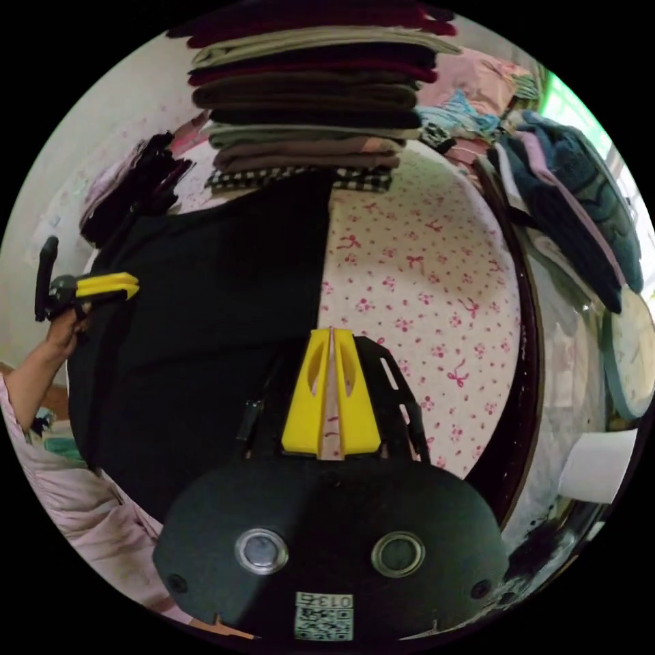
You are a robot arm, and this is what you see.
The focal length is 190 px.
**Question:** Can you estimate how far point (364,172) is from point (433,448) in centimeters? Answer in JSON.
**Answer:** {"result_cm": 50.3}

**Question:** Can you estimate how far point (185,354) is from point (412,339) in centimeters? Answer in JSON.
**Answer:** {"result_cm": 33.8}

**Question:** Can you estimate how far point (314,270) is from point (490,317) in centimeters? Answer in JSON.
**Answer:** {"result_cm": 29.8}

**Question:** depth of point (185,354) relative to point (433,448), how much more
[centimeters] Answer in JSON.
**Answer:** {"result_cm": 4.5}

**Question:** I'd like the distance from the camera to point (364,172). [centimeters] Answer in JSON.
**Answer:** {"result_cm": 31.3}

**Question:** Tell me the distance between the camera and point (314,270). [centimeters] Answer in JSON.
**Answer:** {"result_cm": 27.8}

